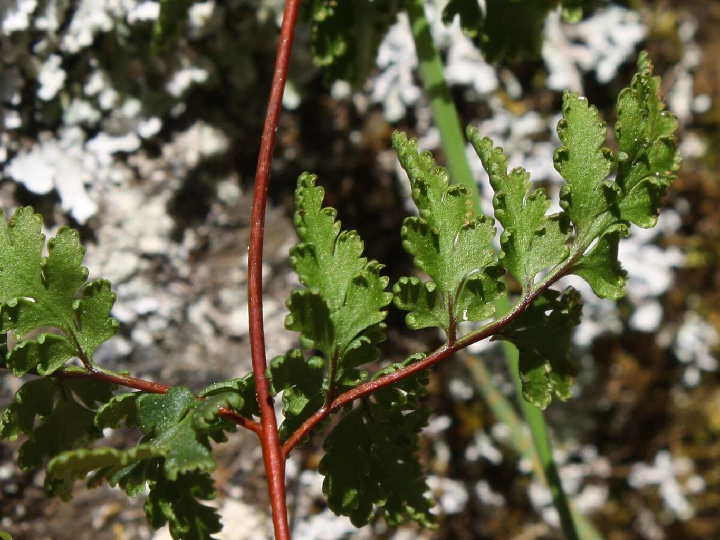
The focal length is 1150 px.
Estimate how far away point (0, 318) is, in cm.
8.6
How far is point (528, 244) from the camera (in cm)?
8.6
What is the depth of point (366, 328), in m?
0.086
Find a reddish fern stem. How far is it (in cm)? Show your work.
Position in the image: (425, 361)
Edges: (282, 445), (577, 257)
Apparent size = sqrt((577 - 282)^2 + (445 - 257)^2) = 350 px
Actual size ≈ 2.6 cm
Depth = focal length * actual size / apparent size = 1150 * 2.6 / 350 = 8.5 cm
